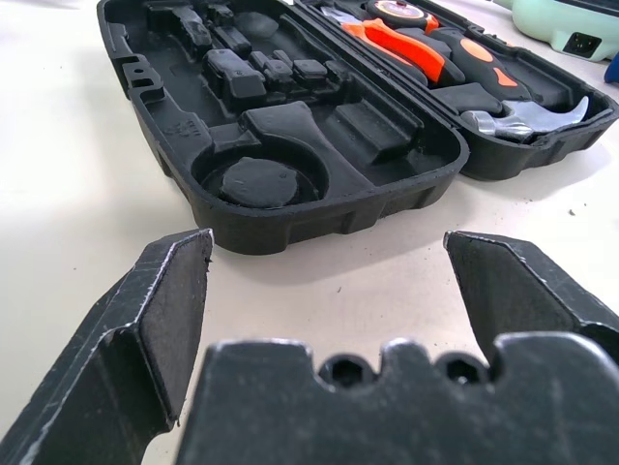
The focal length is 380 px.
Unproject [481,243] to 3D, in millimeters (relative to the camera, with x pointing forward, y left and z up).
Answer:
(87, -40, -4)

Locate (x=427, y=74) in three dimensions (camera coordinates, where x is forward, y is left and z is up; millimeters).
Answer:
(276, -86, 110)

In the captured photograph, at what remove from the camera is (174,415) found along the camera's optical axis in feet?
0.219

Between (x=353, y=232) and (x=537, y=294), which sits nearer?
(x=537, y=294)

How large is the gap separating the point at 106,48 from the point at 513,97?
0.798 ft

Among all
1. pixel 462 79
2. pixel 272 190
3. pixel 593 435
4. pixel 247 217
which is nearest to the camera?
pixel 593 435

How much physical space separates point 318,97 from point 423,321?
15.5cm

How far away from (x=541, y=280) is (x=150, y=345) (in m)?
0.067

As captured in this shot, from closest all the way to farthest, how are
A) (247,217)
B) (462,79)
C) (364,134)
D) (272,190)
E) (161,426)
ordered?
(161,426) < (247,217) < (272,190) < (364,134) < (462,79)

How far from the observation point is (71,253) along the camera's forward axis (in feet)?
0.477

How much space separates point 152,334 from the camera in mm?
62

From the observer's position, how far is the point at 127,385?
5.9 centimetres

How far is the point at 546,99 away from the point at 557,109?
0.041 feet

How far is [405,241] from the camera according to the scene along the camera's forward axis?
17.2 centimetres

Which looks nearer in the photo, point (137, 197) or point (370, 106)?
point (137, 197)

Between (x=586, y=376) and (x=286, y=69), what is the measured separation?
222mm

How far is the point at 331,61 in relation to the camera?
252 millimetres

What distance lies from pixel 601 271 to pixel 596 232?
0.094 feet

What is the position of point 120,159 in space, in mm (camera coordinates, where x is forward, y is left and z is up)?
(188, 92, 34)

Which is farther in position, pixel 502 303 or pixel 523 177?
pixel 523 177

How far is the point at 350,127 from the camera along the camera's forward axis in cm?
21.7

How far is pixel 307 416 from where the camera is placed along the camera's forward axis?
0.040m

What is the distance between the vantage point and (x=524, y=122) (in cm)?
22.5
